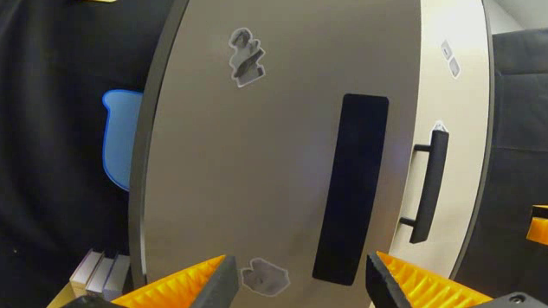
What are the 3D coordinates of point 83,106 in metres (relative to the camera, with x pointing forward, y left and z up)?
(0.622, 0.529, 0.129)

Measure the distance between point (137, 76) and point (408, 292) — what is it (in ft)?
2.578

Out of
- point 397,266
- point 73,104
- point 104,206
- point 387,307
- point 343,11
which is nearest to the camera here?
point 387,307

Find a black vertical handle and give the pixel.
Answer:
(351, 189)

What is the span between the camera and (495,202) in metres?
1.016

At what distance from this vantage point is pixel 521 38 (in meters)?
0.950

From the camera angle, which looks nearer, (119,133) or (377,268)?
(377,268)

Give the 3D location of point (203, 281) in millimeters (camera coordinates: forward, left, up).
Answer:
(125, 37, -75)

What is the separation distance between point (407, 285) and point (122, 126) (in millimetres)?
762

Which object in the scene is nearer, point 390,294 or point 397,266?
point 390,294

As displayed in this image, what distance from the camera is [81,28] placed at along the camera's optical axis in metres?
0.573

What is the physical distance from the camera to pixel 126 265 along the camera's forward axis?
47.9 cm

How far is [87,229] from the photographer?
25.96 inches

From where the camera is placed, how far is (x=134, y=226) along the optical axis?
29.9 centimetres

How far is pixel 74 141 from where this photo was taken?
625 millimetres

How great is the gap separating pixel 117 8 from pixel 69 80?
0.894 feet

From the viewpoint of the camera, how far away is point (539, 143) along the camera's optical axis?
928mm

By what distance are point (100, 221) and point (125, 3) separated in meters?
0.716
